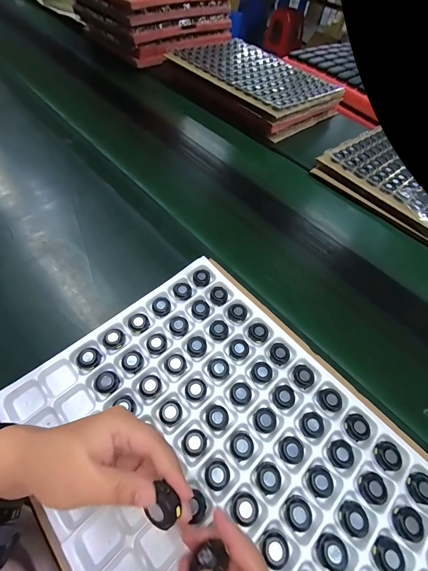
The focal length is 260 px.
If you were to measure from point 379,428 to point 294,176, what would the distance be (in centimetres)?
65.2

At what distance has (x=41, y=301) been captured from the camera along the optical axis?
500mm

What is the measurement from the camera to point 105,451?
0.201 m

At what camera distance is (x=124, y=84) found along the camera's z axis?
3.518ft

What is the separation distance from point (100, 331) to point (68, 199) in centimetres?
40.5

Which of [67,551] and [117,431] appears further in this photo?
[67,551]

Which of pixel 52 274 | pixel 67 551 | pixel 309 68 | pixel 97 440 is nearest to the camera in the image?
pixel 97 440

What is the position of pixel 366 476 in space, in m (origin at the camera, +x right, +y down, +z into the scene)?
(0.183, 0.228, 0.317)

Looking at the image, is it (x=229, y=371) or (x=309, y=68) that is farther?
(x=309, y=68)

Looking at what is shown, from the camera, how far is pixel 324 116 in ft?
3.035

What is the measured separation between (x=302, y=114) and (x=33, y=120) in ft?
2.531

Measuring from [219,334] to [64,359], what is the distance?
0.217 m

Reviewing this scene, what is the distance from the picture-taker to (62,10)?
1.324 metres

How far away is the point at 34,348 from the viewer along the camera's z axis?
0.520 metres

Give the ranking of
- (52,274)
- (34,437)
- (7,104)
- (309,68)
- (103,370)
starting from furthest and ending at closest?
(309,68), (7,104), (52,274), (103,370), (34,437)

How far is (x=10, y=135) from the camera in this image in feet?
2.328

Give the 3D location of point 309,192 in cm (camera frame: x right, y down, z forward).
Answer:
(26.6, -25.9, 73.9)

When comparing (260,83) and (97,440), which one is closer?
(97,440)

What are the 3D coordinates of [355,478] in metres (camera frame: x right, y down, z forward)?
(0.170, 0.231, 0.318)

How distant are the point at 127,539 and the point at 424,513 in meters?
0.332

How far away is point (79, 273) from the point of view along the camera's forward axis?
47.3cm

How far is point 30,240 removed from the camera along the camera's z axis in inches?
19.87

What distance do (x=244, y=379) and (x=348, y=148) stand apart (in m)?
0.720
